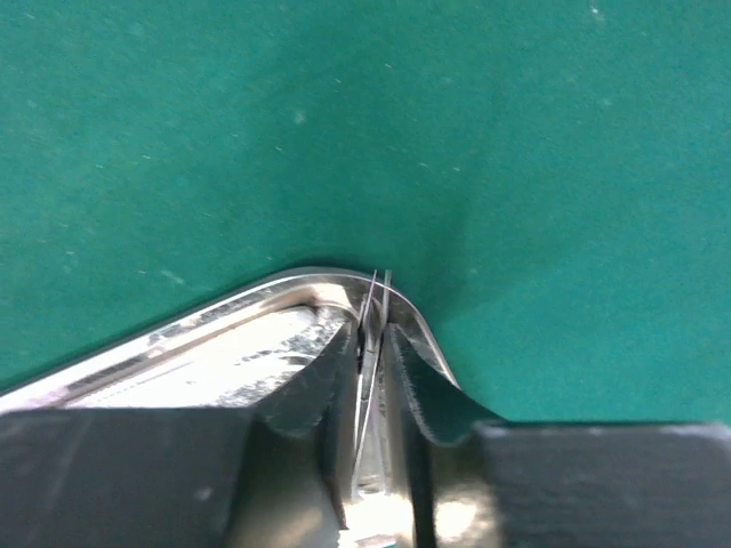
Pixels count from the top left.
- deeper of the spot at (266, 401) and the thin silver instrument @ (386, 301): The thin silver instrument @ (386, 301).
- camera distance the spot at (209, 375) minus the spot at (300, 156): 4.4 cm.
- measured depth of the spot at (311, 268): 13.7 cm.
- the spot at (209, 375) distance from the thin silver instrument @ (386, 301): 7.1 cm.
